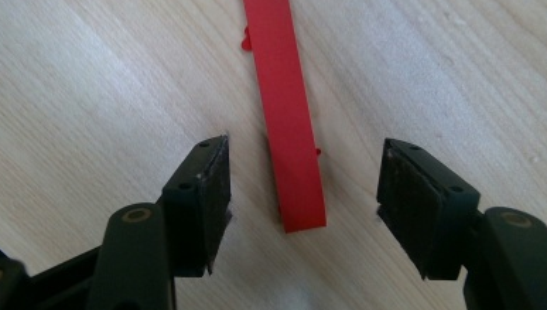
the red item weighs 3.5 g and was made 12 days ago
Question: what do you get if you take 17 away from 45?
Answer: you get 28.

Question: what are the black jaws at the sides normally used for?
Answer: they're used for grabbing and holding things.

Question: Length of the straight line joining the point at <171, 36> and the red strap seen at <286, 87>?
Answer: 1.9 inches.

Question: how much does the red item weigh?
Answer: 3.5 g

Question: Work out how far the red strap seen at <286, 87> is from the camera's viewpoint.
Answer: 4.5 inches.

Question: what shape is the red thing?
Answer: it's a long, thin rectangle.

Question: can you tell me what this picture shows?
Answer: a long red strip lies on a pale wood-grain surface between two black gripper fingers, with a couple of small red bits poking out from its sides.

